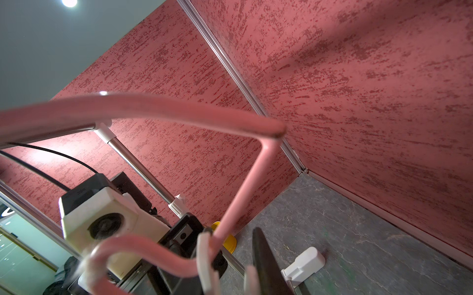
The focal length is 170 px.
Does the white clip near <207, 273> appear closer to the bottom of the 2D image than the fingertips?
Yes.
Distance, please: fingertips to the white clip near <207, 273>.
~1.2 inches.
